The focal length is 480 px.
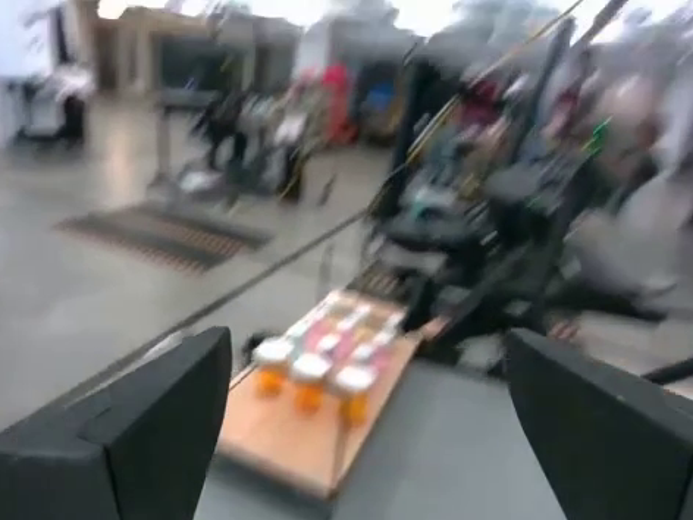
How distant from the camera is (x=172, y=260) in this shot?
2701mm

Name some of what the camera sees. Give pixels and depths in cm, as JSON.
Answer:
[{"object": "shelf", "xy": [294, 429], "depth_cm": 53.0}]

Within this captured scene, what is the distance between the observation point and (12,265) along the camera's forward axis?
245.8 cm

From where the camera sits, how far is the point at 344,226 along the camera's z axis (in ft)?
11.20

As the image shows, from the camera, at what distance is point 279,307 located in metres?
2.38

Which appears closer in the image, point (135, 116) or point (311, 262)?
point (311, 262)

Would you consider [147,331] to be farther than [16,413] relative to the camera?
Yes

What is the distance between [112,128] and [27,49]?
1.09 m

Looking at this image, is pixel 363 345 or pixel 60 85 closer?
pixel 363 345

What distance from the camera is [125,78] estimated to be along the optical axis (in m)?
4.46

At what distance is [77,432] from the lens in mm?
59

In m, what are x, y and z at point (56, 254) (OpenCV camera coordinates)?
(-1.641, -0.029, 2.607)

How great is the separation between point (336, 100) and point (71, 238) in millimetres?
2683

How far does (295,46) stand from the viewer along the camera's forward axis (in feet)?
13.99

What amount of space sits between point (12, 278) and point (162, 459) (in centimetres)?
282.9

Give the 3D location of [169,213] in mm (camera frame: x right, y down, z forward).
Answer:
(-1240, -323, 3277)

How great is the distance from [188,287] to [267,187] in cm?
171.2

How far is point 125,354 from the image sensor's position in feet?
6.34
